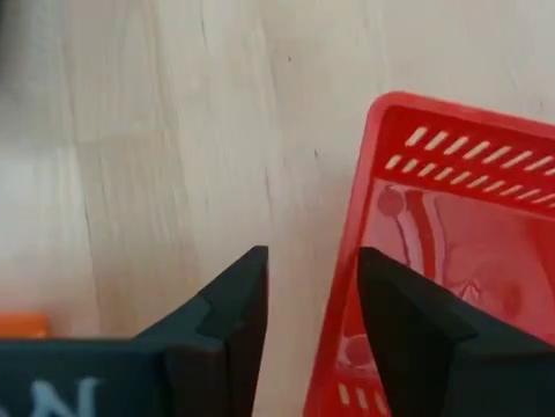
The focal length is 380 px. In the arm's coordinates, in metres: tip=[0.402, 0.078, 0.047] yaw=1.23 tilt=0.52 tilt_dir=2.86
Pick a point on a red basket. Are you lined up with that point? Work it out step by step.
Red basket: pixel (500, 200)
Where the gripper would land: (305, 272)
Offset right in the picture ≈ 0.086 m
Offset up in the picture ≈ 0.030 m
Picture right, in the arm's axes = (cos(yaw), sin(yaw)) = (cos(1.23), sin(1.23)) = (0.334, 0.942)
Picture up, in the arm's axes = (-sin(yaw), cos(yaw)) = (-0.942, 0.334)
Move = offset right * picture right + offset up * picture up = 0.086 * (0.334, 0.942) + 0.030 * (-0.942, 0.334) = (0.000, 0.091) m
New position = tip + move = (0.402, 0.078) + (0.000, 0.091) = (0.402, 0.169) m
Distance to move = sqrt(0.000^2 + 0.091^2) = 0.091 m
Lined up (within 0.02 m)? 0.091 >= 0.02, so no
